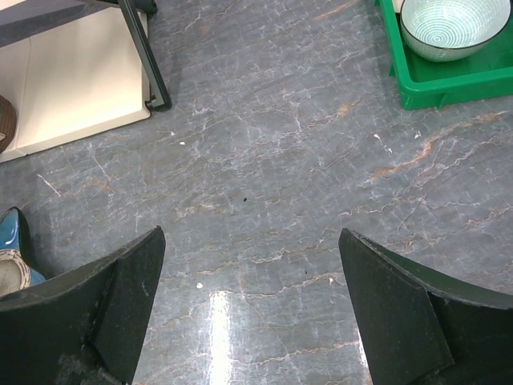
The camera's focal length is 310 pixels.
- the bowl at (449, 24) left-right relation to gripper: Right.
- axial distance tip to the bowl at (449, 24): 32.1cm.
